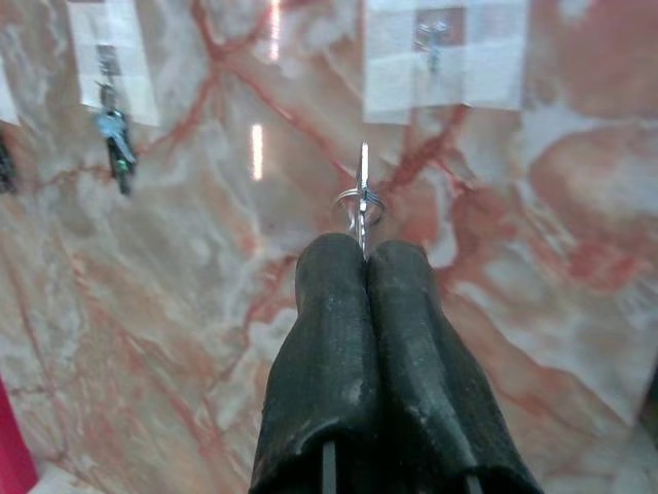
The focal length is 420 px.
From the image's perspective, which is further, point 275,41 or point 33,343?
point 33,343

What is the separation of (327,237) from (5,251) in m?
0.642

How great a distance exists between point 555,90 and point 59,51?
427 mm

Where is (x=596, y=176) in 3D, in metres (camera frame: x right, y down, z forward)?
(0.157, -0.042, 0.244)

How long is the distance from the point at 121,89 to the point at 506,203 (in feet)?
1.119

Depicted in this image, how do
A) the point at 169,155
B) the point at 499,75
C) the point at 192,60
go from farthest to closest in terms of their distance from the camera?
the point at 169,155
the point at 192,60
the point at 499,75

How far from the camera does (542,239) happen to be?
268 millimetres

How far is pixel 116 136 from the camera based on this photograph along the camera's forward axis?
1.262 feet

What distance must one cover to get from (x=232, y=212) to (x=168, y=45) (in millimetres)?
146

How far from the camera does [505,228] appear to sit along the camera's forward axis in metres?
0.275

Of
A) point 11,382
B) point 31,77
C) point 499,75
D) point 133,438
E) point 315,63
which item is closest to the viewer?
point 499,75

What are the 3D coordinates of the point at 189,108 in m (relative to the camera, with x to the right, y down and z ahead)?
(-0.120, -0.117, 0.350)

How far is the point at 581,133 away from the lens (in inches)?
9.42

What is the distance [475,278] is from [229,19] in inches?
10.34

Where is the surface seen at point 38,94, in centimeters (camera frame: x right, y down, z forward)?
(-30.0, -15.6, 42.2)

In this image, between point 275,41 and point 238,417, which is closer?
point 275,41

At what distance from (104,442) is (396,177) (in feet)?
2.039

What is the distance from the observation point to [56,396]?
2.124 feet

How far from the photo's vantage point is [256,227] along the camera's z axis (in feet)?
1.194

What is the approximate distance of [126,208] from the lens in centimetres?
42.6

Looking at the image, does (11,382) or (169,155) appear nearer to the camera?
(169,155)

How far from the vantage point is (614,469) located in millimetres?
303

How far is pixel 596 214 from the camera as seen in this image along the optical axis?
0.822 ft
